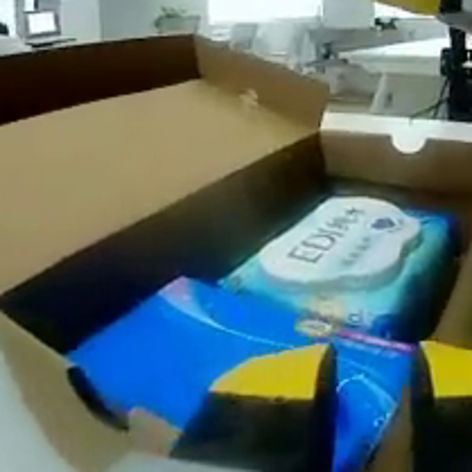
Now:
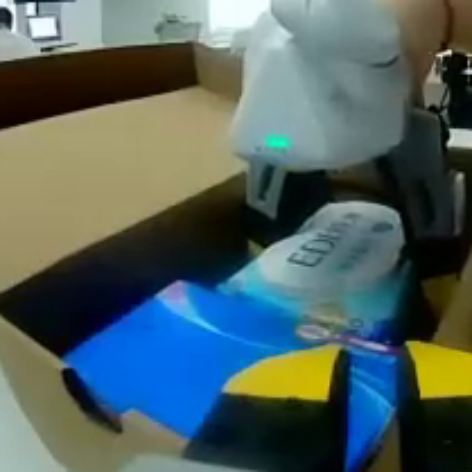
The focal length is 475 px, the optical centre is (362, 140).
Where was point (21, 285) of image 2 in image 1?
[26, 284]
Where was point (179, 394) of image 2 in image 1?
[183, 389]
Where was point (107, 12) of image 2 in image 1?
[105, 7]
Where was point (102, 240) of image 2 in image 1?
[105, 237]
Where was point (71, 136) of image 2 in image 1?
[71, 133]
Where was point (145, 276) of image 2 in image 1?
[149, 273]
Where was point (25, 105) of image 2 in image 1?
[26, 102]
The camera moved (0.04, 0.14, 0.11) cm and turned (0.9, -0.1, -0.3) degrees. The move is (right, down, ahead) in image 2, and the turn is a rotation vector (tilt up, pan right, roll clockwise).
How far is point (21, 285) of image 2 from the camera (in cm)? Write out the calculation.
Match in image 1: (26, 284)
Lens distortion: too large to triangulate
Estimated depth ≈ 14.3 cm
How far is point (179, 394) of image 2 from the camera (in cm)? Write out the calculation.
Match in image 1: (183, 389)
Lens distortion: too large to triangulate
Estimated depth ≈ 13.8 cm
